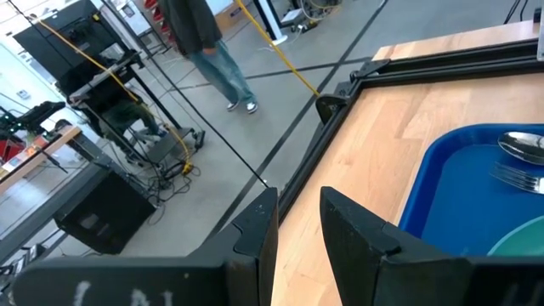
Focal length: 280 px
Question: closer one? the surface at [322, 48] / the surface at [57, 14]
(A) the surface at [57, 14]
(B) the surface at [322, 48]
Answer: A

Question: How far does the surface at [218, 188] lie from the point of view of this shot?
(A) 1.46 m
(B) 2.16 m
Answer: B

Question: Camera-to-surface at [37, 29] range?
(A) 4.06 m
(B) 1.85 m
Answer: B

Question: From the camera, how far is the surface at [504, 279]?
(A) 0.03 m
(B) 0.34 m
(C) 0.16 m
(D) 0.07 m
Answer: A

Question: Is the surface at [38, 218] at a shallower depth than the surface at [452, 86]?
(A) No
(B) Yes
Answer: A

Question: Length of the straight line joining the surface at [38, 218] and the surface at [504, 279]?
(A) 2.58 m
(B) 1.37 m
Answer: A

